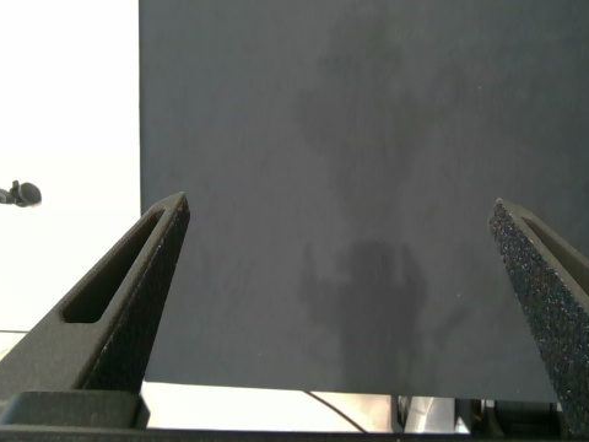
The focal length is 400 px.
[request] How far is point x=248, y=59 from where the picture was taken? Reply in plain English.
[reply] 45.8 cm, roughly.
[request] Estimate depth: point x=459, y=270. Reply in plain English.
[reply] Its depth is about 41.4 cm.
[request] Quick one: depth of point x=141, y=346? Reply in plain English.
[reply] 8.7 cm.
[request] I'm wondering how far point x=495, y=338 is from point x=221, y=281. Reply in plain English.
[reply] My estimate is 30.2 cm.
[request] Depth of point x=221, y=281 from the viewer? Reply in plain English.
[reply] About 46.1 cm.
